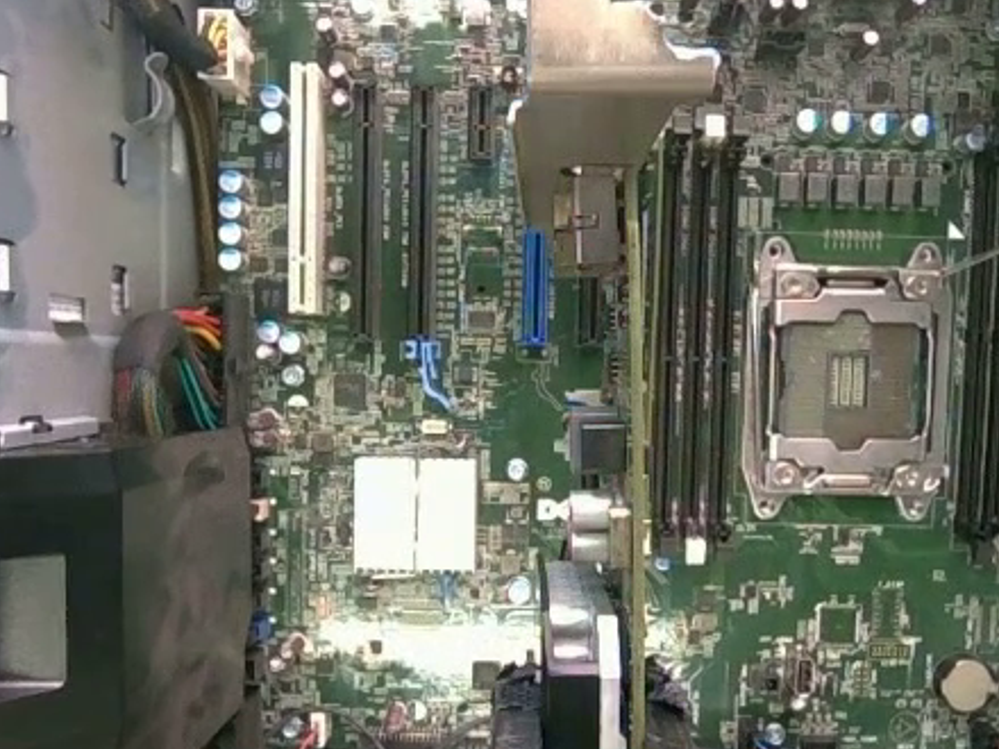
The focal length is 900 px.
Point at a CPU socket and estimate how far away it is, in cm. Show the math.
Position in the image: (850, 350)
Endpoints: (844, 494), (848, 265)
Size in pixels = √((848 − 844)² + (494 − 265)²) = 229 px
Real size ≈ 8.4 cm
Depth = focal length × real size / size in pixels = 900 × 8.4 / 229 = 33.0 cm
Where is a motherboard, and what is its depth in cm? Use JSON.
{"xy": [870, 389], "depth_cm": 32.8}
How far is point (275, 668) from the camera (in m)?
0.32
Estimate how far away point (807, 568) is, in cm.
33.5
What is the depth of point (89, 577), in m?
0.21
